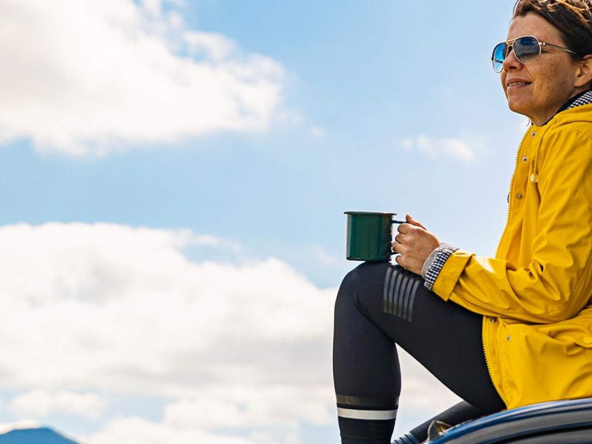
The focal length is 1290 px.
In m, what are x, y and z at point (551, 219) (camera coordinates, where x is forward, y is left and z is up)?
(3.18, -0.62, 0.01)

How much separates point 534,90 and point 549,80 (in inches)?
1.9

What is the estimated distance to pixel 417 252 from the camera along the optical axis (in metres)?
3.32

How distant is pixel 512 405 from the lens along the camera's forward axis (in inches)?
128

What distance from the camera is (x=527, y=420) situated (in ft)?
6.48

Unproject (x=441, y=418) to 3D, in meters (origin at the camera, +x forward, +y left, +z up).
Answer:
(3.52, -0.39, -0.53)

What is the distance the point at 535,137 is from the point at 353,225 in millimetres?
524

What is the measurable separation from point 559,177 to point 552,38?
22.1 inches

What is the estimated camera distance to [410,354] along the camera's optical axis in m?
3.36

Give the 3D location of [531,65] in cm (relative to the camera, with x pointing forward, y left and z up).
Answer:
(363, -65, 44)

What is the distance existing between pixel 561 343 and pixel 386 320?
17.4 inches

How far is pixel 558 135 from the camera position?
3.31 meters

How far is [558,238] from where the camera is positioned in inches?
124

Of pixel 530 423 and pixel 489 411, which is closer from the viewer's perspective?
pixel 530 423

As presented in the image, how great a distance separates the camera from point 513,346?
3.20 meters

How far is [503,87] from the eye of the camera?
12.2ft

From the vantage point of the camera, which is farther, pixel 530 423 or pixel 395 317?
pixel 395 317

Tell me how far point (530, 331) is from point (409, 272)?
14.0 inches

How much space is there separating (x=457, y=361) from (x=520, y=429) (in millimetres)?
1348

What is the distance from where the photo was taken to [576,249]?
3.14m
